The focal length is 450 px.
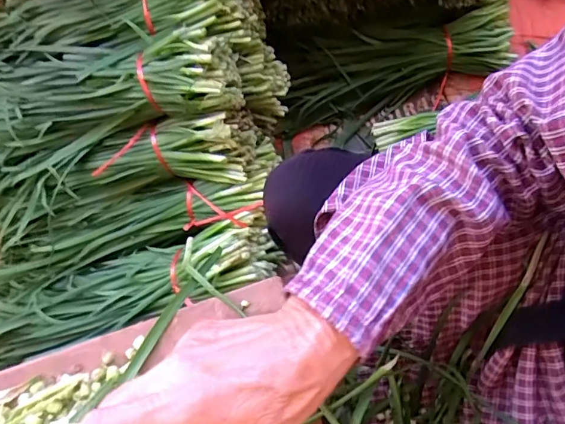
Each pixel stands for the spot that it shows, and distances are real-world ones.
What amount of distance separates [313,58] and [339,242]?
58.3cm

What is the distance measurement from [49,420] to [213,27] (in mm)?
458

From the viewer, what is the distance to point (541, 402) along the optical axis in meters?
0.386

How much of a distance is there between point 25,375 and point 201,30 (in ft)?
1.299

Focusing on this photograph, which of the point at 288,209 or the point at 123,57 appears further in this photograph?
the point at 123,57

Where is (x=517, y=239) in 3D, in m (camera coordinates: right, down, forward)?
(0.205, 0.024, 0.362)

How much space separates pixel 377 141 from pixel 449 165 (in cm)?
43.0

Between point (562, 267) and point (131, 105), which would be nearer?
point (562, 267)

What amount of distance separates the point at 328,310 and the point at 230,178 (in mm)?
394

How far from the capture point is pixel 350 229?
28.9 cm

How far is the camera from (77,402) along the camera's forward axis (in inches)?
14.22

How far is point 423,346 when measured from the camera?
453 millimetres

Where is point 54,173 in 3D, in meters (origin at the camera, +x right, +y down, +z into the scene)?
(-0.304, -0.053, 0.663)

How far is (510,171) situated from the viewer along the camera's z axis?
28.5cm

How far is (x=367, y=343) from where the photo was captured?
0.804 feet

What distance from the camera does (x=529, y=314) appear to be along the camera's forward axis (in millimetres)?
369

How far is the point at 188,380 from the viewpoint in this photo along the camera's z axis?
232 millimetres

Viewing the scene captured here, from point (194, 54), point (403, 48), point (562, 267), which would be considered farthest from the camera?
point (403, 48)

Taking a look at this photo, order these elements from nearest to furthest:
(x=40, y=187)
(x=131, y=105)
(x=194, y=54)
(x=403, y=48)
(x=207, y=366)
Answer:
1. (x=207, y=366)
2. (x=194, y=54)
3. (x=131, y=105)
4. (x=40, y=187)
5. (x=403, y=48)

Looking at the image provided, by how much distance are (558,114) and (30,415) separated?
1.380 ft

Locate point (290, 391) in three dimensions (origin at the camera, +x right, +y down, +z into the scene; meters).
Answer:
(0.005, 0.092, 0.233)

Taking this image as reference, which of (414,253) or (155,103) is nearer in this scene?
(414,253)

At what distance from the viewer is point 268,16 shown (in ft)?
2.607
